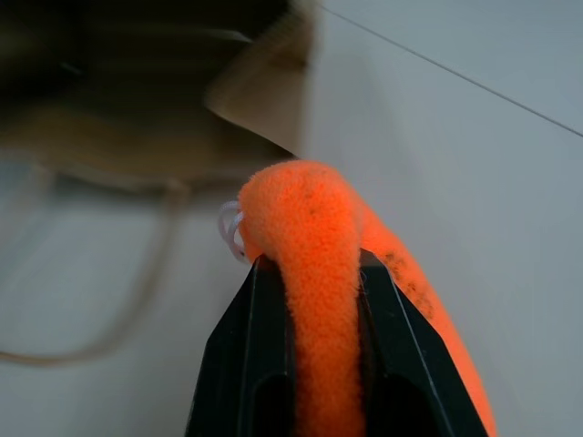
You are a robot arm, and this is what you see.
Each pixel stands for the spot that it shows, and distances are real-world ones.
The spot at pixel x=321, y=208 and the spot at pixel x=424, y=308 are 4.2 cm apart.
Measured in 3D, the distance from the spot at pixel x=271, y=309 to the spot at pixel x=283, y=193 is 2.6 cm.
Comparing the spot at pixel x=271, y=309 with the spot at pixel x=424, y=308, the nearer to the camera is the spot at pixel x=271, y=309.
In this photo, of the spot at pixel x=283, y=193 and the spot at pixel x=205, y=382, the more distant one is the spot at pixel x=283, y=193.
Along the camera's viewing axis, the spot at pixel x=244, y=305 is 6.5 cm out.
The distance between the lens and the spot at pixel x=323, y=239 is 6.9 cm.
